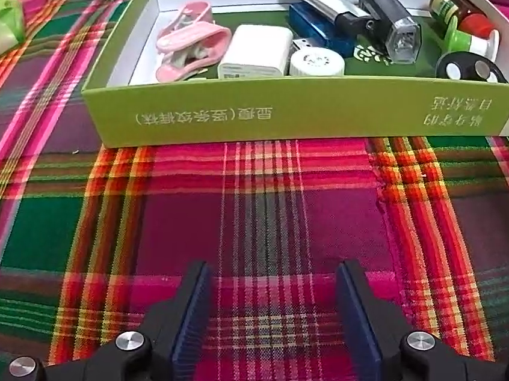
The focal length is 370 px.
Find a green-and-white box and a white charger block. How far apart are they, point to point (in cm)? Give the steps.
Green-and-white box: pixel (133, 110), depth ≈ 14.6 cm
White charger block: pixel (257, 53), depth ≈ 17.6 cm
Gap across the image ≈ 6.1 cm
Depth gap = 17.6 - 14.6 = 3.0 cm
Distance = √(gap across the image² + depth gap²) = √(6.1² + 3.0²) = 6.8 cm
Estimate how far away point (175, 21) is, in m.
0.207
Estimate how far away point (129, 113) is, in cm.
14.8
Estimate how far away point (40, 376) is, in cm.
6.1
